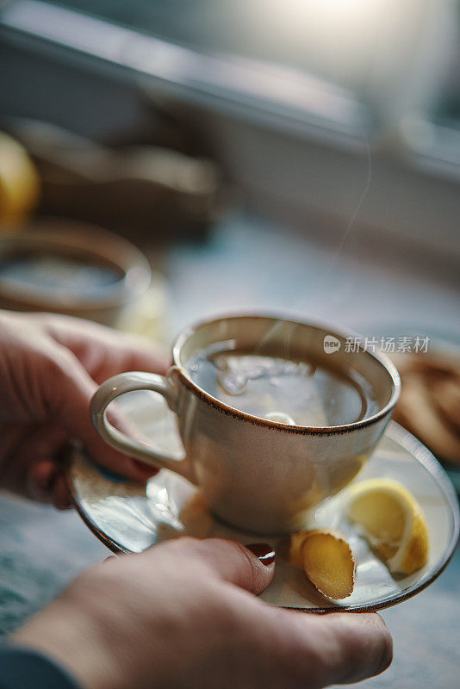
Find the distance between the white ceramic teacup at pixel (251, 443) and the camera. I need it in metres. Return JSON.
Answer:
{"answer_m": 0.360}
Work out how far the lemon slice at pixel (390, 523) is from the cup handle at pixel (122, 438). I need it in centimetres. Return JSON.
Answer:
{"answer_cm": 11.6}
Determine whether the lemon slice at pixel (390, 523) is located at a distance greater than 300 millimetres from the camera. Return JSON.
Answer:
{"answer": true}
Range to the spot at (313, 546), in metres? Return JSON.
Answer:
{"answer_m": 0.376}
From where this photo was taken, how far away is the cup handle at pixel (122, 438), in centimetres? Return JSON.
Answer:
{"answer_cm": 39.1}
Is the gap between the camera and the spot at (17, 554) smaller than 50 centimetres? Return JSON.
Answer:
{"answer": true}
